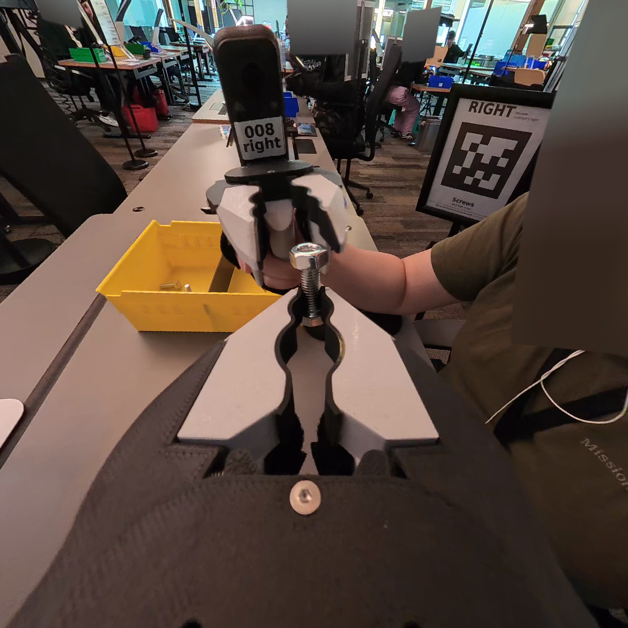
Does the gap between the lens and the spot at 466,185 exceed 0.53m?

Yep.

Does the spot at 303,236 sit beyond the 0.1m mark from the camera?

Yep.

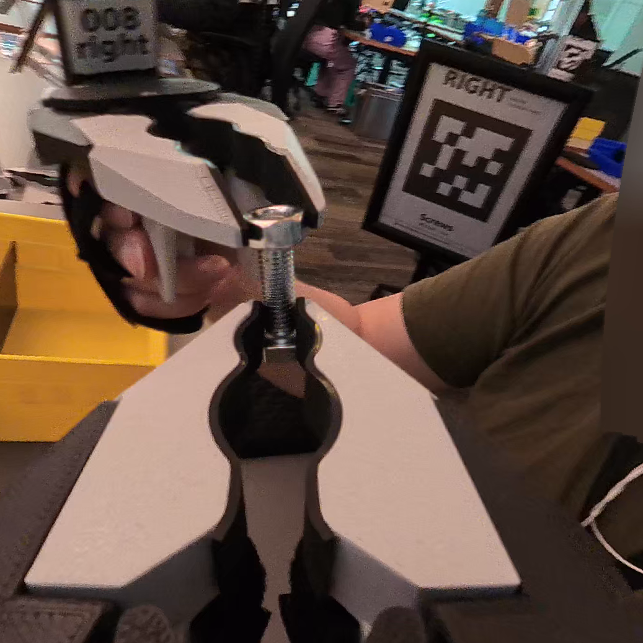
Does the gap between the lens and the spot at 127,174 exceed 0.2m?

Nope.

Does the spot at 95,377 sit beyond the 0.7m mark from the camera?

Nope.

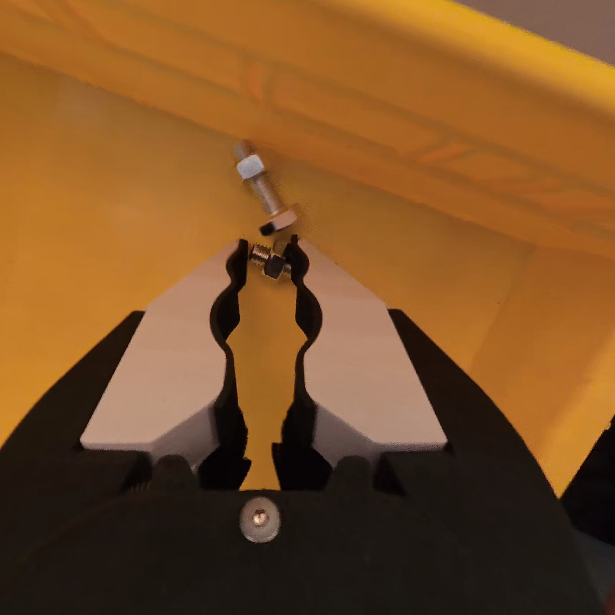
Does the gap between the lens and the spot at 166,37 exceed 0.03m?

Yep.

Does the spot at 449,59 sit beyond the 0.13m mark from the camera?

Nope.

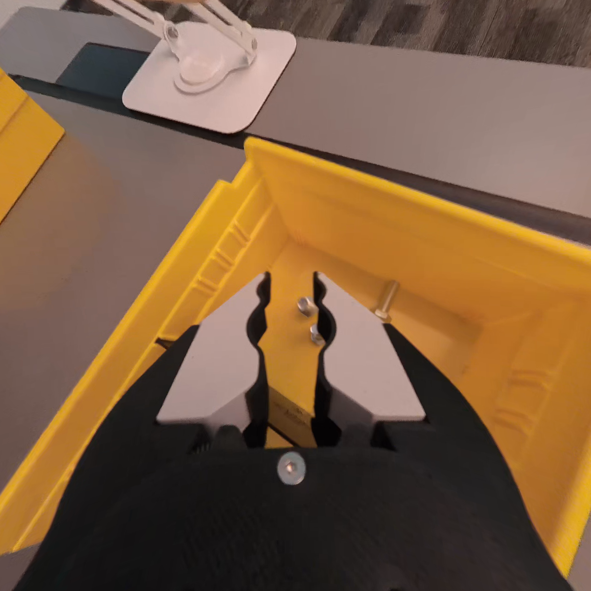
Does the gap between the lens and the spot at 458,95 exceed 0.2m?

Yep.

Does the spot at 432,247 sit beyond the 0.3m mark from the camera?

Nope.

